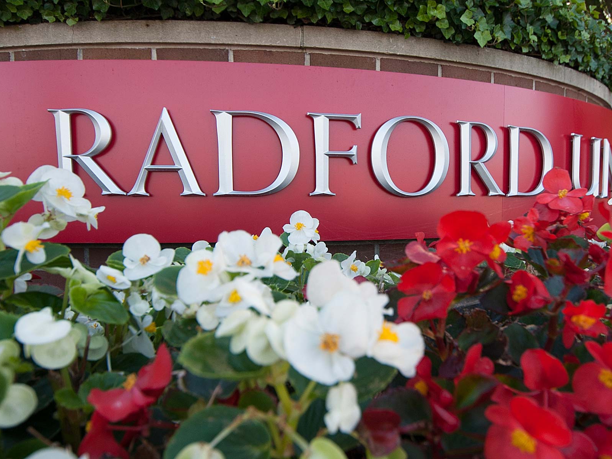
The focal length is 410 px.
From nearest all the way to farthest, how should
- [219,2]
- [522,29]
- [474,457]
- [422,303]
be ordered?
1. [474,457]
2. [422,303]
3. [219,2]
4. [522,29]

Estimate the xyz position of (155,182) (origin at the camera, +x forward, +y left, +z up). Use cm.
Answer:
(136, 50, 16)

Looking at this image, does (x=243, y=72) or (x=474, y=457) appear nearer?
(x=474, y=457)

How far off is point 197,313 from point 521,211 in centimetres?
170

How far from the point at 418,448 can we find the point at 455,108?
4.92 feet

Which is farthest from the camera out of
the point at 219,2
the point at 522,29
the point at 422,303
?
the point at 522,29

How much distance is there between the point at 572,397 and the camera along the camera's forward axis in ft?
0.91

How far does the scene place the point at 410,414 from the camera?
288mm

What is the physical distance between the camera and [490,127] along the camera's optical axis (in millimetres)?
1596

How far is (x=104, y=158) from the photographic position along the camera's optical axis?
52.4 inches

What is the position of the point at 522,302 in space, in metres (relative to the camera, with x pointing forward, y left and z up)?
(0.36, -0.19, -0.06)

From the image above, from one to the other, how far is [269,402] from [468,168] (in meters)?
1.47

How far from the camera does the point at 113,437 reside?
0.30 meters

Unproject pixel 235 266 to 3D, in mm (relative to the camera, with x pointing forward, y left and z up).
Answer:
(351, 61, -31)

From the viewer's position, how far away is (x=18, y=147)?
1.34 metres

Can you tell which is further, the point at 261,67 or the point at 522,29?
the point at 522,29

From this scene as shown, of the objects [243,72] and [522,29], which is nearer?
[243,72]

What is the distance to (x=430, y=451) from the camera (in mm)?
302

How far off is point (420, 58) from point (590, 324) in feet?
4.89

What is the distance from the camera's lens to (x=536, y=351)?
0.29 metres

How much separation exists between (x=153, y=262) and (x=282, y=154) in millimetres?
1017

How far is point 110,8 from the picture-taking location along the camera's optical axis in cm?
141

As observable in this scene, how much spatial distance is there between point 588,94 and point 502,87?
30.6 inches
